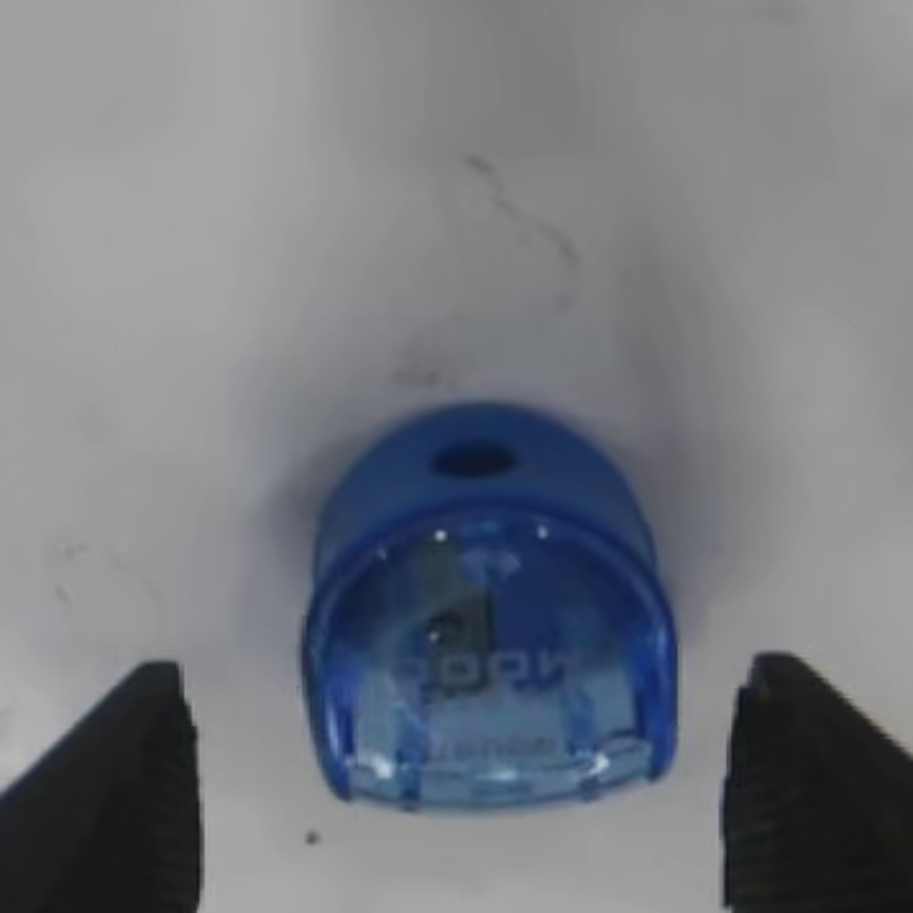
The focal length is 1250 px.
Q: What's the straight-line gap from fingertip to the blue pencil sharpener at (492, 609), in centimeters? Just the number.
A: 1.3
